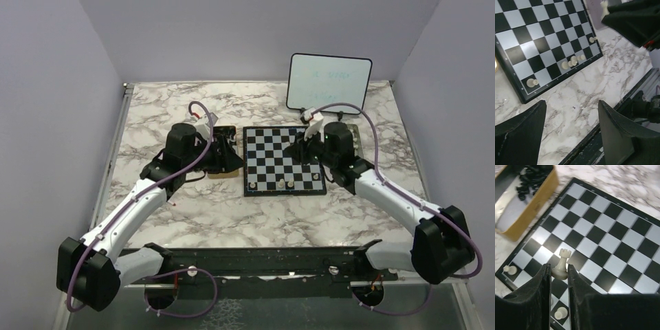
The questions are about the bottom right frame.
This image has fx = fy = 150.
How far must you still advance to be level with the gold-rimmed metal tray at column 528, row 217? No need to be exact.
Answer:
7 in
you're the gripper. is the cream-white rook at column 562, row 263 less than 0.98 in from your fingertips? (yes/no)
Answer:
yes
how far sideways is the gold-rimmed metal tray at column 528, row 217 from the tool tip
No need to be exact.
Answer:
3 in to the left
